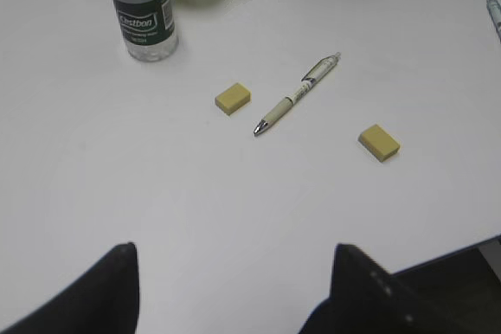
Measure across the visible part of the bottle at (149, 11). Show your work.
True size ≈ 5.7 cm
Opposite edges: (117, 16), (172, 8)
Apparent size = √((172 - 117)² + (16 - 8)²) = 56 px
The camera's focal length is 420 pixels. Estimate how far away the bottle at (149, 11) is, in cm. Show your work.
Depth = focal length × true size / apparent size = 420 × 5.7 / 56 = 42.8 cm
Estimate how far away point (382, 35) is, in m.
0.499
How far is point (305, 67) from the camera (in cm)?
47.3
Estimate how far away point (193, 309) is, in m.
0.330
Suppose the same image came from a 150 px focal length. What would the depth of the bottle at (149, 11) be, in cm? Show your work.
Depth = focal length × true size / apparent size = 150 × 5.7 / 56 = 15.3 cm
